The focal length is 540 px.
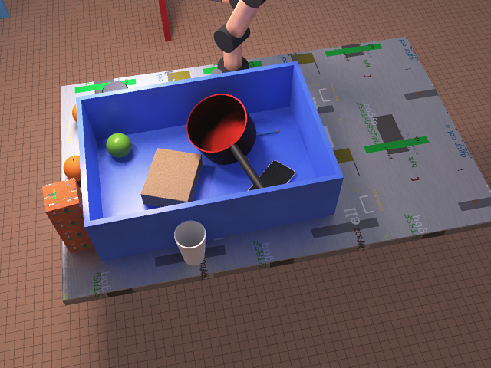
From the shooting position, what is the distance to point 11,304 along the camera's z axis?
1.909 m

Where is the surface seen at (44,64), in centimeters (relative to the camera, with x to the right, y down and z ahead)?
(-97.0, -57.5, 259.2)

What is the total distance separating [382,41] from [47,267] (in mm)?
1431

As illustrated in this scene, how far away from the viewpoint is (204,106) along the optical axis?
147.3 centimetres

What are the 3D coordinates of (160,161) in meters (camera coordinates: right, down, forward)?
(-0.226, -0.060, 1.433)

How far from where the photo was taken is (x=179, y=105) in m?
1.497

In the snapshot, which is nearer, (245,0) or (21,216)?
(245,0)

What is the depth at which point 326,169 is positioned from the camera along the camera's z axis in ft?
4.402

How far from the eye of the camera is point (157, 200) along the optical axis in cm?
138.4

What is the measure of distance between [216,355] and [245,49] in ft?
4.915

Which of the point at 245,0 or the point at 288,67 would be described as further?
the point at 288,67

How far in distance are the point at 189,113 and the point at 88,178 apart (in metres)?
0.377

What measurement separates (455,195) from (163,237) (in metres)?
0.773

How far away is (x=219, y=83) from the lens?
4.801ft

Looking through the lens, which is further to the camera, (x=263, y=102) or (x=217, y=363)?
(x=217, y=363)

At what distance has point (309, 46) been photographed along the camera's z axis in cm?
265.3

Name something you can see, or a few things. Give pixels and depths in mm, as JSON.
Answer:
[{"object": "box", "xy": [172, 178], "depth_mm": 1402}]

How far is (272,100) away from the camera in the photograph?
5.143 ft
